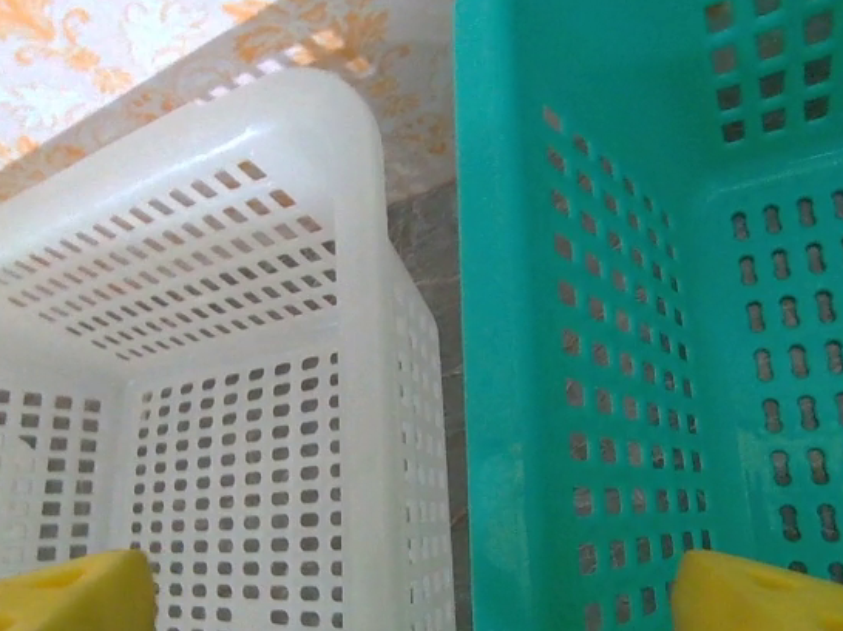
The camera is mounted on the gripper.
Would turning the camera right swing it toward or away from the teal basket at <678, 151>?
toward

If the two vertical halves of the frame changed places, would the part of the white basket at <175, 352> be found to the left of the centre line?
no

